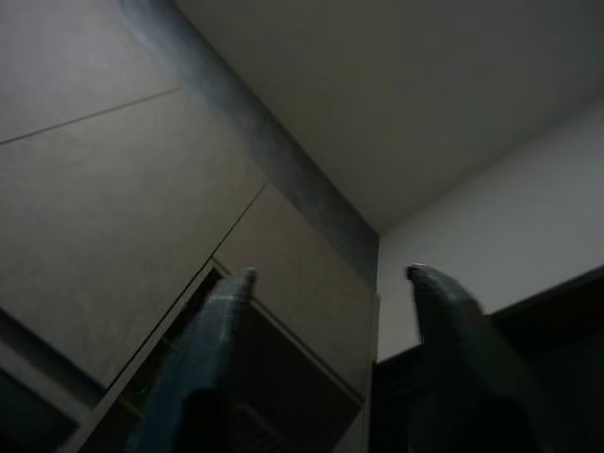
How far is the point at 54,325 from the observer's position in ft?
1.776

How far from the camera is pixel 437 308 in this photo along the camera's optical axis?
0.089 m

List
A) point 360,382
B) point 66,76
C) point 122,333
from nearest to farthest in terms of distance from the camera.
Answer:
point 122,333 → point 66,76 → point 360,382

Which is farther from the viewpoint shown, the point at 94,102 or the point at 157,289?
the point at 94,102

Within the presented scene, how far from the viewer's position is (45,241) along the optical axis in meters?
0.599

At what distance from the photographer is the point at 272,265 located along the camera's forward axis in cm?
101.7

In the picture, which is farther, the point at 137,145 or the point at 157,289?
the point at 137,145

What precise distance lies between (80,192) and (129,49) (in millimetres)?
558

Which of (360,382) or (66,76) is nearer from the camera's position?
(66,76)

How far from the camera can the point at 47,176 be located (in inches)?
26.16

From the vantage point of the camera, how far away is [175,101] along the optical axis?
1.112m

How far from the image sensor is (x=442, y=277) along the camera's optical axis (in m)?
0.093

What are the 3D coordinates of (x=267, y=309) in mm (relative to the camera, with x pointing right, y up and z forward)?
(-74, -221, 898)

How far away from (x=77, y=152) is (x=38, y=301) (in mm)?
324

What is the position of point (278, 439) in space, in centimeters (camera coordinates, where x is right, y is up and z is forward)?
(-4.6, -51.9, 87.5)

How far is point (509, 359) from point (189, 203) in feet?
2.948

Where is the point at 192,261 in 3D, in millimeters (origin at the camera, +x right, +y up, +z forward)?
(-229, -101, 821)

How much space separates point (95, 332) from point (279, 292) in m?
0.471

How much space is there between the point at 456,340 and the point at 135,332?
64.9 centimetres

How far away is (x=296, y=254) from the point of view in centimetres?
113.8

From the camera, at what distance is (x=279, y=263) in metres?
1.049

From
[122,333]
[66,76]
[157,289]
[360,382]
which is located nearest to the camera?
[122,333]

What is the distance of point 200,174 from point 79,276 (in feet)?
1.520
